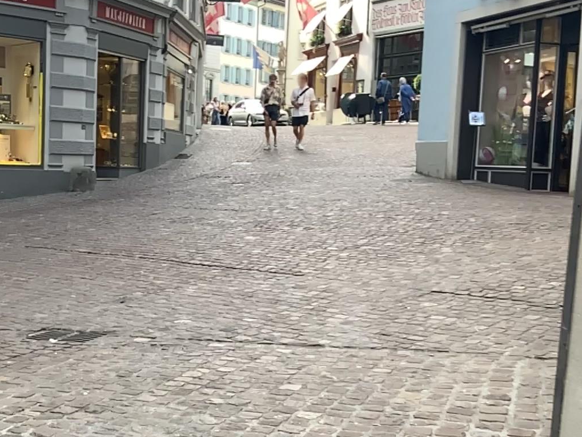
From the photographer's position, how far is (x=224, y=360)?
4.54 meters

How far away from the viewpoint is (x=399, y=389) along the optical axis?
13.6 ft

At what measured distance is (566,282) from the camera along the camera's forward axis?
2.73 metres

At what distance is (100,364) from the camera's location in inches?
172

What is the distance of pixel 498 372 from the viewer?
4.46 m

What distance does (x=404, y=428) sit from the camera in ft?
11.9
